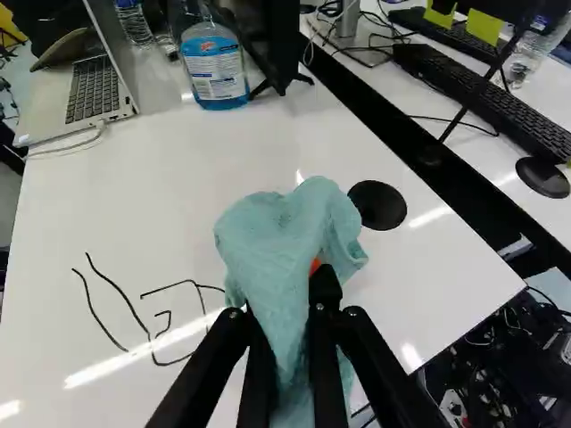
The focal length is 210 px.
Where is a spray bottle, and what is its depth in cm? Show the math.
Pixel: (215, 62)
Edge pixels: (186, 63), (240, 46)
Size in the image = sqrt((240 - 186)**2 + (63 - 46)**2) = 57 px
True size ~ 9.8 cm
Distance = focal length * true size / size in the image = 210 * 9.8 / 57 = 36.1 cm
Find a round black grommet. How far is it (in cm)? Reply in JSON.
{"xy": [378, 205], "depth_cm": 31.8}
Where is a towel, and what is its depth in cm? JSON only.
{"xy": [280, 244], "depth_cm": 13.6}
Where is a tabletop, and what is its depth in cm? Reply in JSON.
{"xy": [179, 196], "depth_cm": 32.4}
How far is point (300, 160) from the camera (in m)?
0.365
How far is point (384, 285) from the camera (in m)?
0.260
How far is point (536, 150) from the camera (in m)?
0.351
